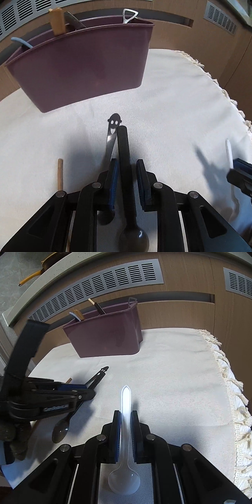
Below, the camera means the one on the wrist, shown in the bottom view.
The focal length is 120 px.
For this photo, is the translucent white plastic spoon at pixel <126, 407> or point <104, 290> closer to the camera?
Answer:
translucent white plastic spoon at pixel <126, 407>
i need the depth for point <221, 437>
Give it in millimeters. Number only.
Answer:
100
What is the distance between the cream fringed cloth at pixel <174, 376> and the maroon plastic utensil caddy at pixel <106, 337>, measured point to point, in millimeters? Number only.
Answer:
163
How far away from the viewer does the maroon plastic utensil caddy at pixel <106, 337> sit, in millimeters? Number only.
Answer:
251
please estimate depth for the cream fringed cloth at pixel <174, 376>
Give it in millimeters. Number only.
Answer:
192
